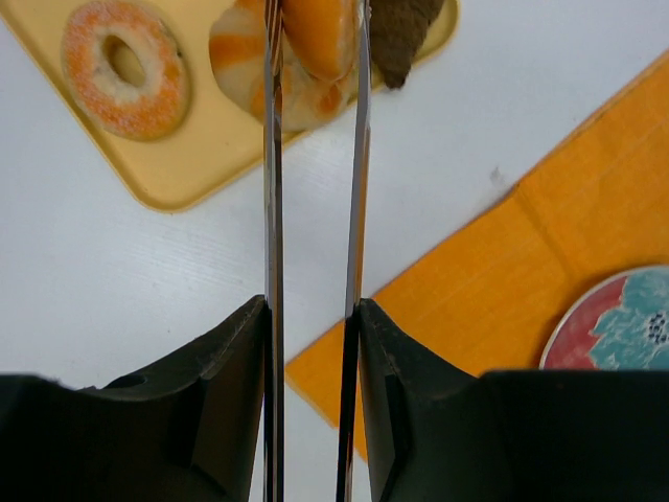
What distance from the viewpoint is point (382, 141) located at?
1.151 ft

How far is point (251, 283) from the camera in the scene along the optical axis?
0.367 m

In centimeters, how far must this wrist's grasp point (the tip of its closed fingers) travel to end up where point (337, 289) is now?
22.8

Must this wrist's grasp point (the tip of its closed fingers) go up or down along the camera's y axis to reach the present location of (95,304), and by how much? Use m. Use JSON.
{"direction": "down", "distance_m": 0.025}

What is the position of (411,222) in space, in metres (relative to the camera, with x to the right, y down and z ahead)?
(0.073, -0.032, 0.370)

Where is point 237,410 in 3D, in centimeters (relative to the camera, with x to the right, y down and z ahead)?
(-2.2, 3.6, 9.6)

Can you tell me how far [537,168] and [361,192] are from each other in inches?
6.41

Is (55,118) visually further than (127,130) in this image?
Yes

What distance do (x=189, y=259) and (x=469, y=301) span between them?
10.29 inches

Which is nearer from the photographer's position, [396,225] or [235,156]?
[235,156]

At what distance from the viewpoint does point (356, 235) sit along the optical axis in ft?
1.204

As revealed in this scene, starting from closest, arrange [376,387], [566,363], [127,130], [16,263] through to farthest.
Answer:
[376,387], [127,130], [16,263], [566,363]

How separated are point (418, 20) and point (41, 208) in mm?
331

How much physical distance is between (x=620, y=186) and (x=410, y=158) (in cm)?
20.4

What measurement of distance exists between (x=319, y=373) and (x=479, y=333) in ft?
0.527

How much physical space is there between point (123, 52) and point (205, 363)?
1.010ft

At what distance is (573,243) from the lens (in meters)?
0.386

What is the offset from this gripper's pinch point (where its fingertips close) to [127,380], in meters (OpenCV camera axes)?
(-0.032, 0.005, -0.075)

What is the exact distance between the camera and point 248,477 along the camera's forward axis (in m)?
0.111

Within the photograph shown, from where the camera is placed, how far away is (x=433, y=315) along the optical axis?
15.34 inches

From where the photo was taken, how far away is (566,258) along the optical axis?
15.32 inches

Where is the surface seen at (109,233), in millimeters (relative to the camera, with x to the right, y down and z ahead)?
(-187, -20, 343)

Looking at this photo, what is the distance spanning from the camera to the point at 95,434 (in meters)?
0.044

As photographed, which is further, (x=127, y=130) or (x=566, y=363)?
(x=566, y=363)

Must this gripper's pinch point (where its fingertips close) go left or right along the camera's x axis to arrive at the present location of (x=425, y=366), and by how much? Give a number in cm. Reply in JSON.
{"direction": "right", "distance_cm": 2.5}

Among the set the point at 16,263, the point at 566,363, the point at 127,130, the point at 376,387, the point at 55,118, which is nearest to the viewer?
the point at 376,387

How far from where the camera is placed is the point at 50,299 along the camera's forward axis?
35.1cm
